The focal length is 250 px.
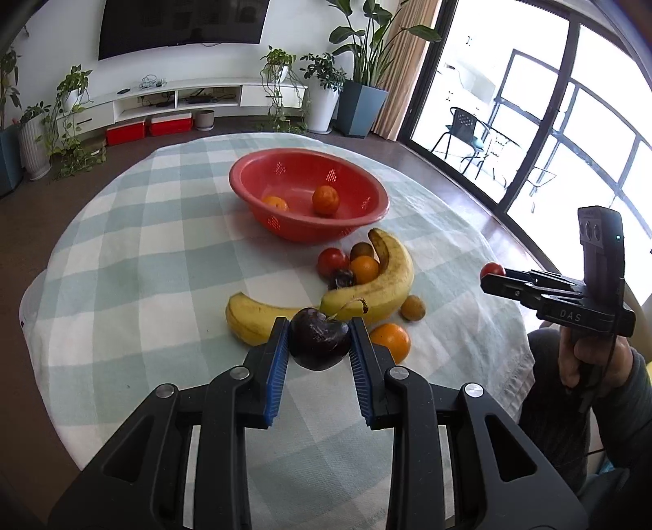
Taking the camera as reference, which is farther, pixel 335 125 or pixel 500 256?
pixel 335 125

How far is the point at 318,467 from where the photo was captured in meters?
0.14

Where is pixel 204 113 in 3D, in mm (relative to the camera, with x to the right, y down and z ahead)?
(-892, -1166, 1585)

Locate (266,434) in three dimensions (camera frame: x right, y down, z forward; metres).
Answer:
(-0.037, 0.123, 0.147)

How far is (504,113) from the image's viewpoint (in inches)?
84.80

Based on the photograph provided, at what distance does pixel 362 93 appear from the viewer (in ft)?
5.99

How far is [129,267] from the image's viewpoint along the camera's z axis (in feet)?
0.69

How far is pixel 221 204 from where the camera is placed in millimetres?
314

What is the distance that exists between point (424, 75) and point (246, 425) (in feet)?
10.09

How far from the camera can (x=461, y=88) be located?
2.22 metres

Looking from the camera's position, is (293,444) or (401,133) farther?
(401,133)

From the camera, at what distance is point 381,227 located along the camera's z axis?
0.35 m

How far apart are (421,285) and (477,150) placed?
283.4 centimetres

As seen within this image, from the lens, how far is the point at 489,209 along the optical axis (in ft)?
6.21

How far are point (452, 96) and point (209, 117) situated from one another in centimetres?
274.4

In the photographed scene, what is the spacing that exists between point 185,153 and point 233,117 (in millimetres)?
1947

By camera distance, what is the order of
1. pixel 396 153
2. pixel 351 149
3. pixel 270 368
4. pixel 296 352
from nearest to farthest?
1. pixel 270 368
2. pixel 296 352
3. pixel 351 149
4. pixel 396 153
